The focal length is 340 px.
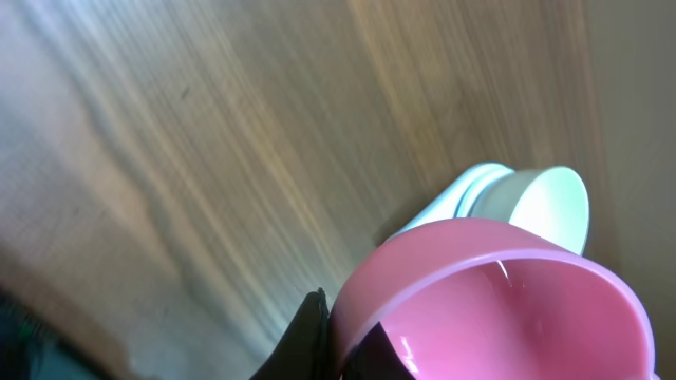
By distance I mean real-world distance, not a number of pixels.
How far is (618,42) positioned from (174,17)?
59.3cm

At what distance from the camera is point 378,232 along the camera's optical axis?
393 millimetres

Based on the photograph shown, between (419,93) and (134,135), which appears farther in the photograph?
(419,93)

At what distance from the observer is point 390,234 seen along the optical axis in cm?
40.1

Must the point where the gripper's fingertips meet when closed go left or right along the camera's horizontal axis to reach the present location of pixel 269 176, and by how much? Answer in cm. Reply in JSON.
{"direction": "left", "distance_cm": 6.3}

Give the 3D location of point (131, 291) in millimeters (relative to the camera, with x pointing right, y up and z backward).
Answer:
(-171, -83, -279)

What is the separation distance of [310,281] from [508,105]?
0.35 m

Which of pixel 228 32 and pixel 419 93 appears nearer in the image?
pixel 228 32

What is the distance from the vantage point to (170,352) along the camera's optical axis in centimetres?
30.4

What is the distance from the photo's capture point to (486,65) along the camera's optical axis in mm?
430

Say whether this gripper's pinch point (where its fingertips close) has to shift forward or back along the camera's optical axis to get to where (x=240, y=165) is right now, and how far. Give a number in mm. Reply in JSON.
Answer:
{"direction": "forward", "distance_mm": 209}

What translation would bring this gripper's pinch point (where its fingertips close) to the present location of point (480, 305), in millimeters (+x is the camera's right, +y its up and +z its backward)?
(43, -1, -7)

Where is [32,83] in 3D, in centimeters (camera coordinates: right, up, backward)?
(-20.6, 7.2, -22.8)

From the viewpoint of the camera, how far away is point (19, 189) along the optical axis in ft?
0.77

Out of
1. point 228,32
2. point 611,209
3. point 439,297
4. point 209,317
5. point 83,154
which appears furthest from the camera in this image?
point 611,209

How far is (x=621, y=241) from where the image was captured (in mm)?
694

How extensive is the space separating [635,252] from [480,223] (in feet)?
2.71

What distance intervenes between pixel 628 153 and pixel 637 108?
87mm

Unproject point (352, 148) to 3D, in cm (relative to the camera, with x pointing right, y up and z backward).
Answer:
(1.4, 4.4, -35.6)

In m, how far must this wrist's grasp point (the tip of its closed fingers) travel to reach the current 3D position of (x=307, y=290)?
0.28

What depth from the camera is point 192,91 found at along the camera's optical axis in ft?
0.90

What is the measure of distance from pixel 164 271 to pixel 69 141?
122 millimetres

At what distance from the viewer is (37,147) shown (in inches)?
9.24

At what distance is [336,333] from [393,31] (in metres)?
0.35

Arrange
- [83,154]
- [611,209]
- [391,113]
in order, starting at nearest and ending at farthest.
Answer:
[83,154] < [391,113] < [611,209]

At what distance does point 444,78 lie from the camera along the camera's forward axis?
0.40 metres

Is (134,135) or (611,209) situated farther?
(611,209)
